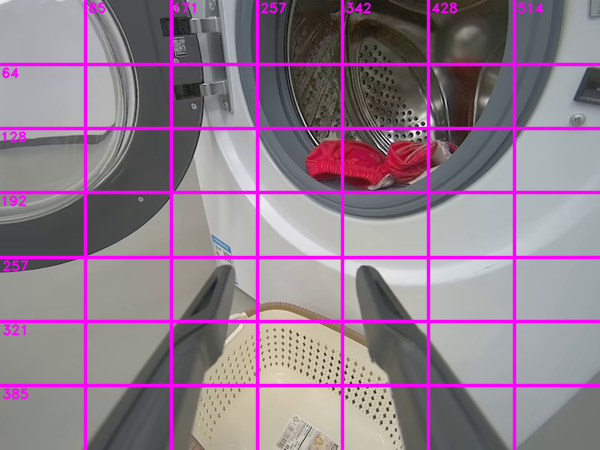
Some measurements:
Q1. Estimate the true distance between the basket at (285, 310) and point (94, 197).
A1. 29.1 centimetres

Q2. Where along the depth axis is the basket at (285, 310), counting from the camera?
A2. 43.8 centimetres

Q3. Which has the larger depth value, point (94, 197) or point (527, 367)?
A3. point (94, 197)

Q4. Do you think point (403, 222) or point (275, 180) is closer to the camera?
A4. point (403, 222)

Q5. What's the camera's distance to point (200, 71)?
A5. 38.4 centimetres

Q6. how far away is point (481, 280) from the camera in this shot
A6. 27.4 centimetres

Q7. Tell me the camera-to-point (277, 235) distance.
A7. 45.2 centimetres

